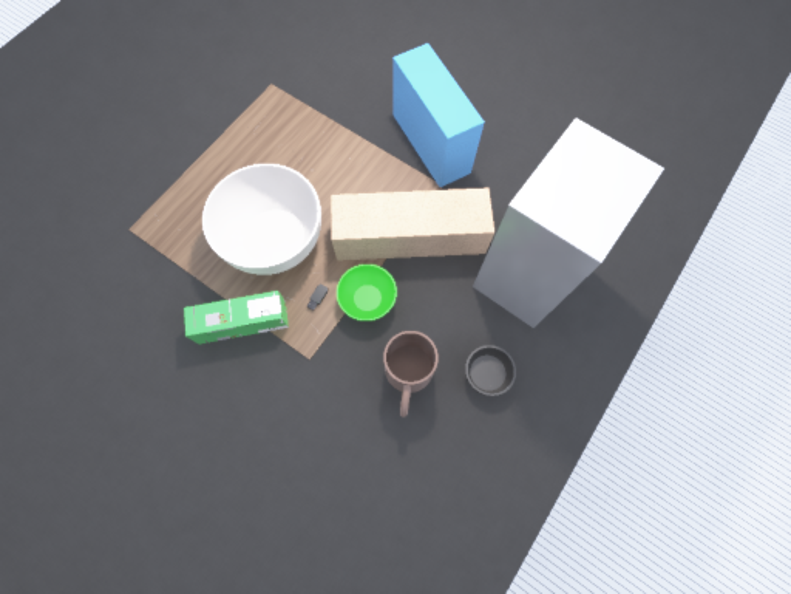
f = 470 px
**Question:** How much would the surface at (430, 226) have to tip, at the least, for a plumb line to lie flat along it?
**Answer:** 88 deg

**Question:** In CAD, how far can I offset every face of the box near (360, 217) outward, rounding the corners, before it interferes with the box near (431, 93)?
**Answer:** 4.8 cm

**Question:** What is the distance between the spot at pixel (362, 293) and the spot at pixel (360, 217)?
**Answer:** 11.1 cm

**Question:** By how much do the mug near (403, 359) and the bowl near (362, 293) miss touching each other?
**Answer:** 4.2 cm

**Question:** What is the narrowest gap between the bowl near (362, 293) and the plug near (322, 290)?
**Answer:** 2.6 cm

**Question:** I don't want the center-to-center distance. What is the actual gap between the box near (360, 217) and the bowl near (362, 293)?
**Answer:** 2.1 cm

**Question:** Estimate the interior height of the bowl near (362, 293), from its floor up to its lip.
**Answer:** 2.6 cm

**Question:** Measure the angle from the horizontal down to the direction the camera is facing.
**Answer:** 71 deg

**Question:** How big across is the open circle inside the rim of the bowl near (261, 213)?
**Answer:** 15.7 cm

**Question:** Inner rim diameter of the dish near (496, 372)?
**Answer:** 6.2 cm

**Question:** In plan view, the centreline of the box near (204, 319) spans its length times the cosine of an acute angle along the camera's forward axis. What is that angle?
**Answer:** 78 deg

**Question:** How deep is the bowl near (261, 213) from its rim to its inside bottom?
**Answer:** 7.2 cm

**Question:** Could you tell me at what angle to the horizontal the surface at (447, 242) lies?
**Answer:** 89 deg

